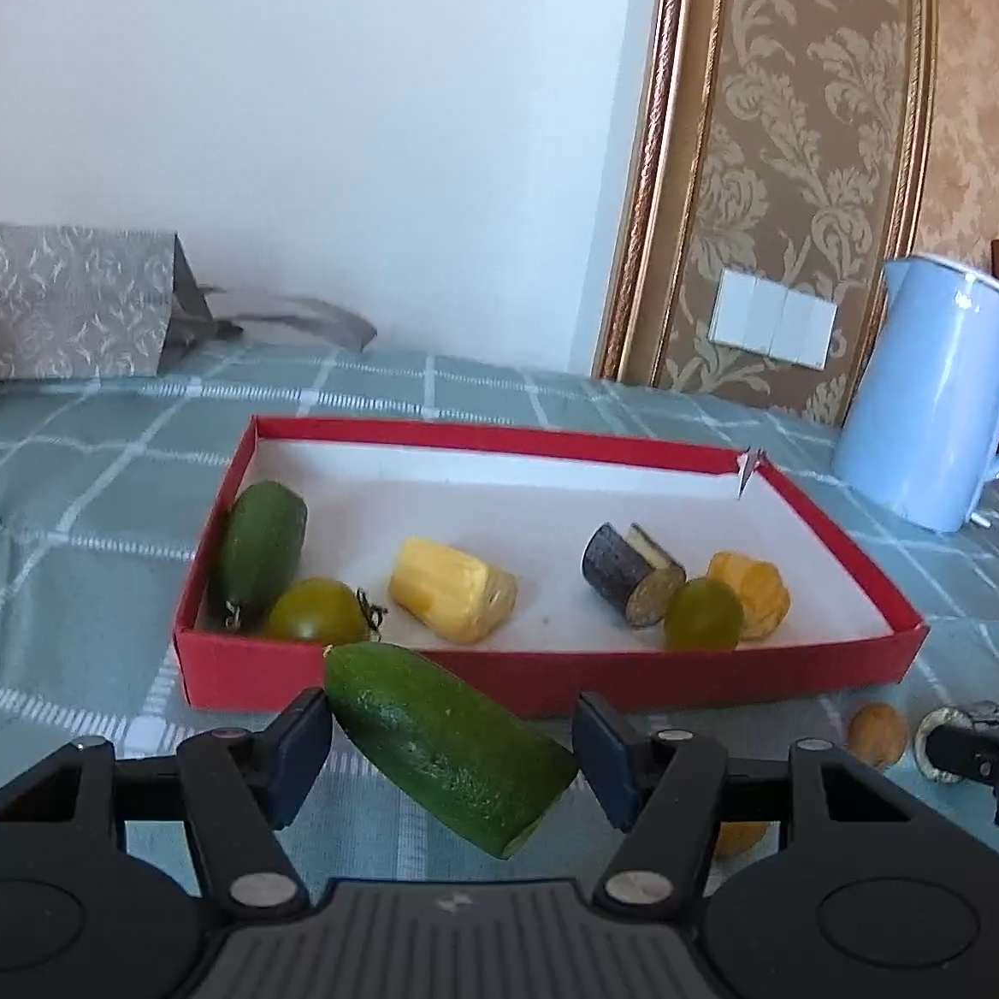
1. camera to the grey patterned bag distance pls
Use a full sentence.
In this image, the depth of the grey patterned bag is roughly 16.5 inches.
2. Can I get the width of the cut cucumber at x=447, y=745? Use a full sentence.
The estimated width of the cut cucumber at x=447, y=745 is 1.1 inches.
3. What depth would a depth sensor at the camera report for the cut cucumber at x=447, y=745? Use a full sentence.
In this image, the depth of the cut cucumber at x=447, y=745 is roughly 5.1 inches.
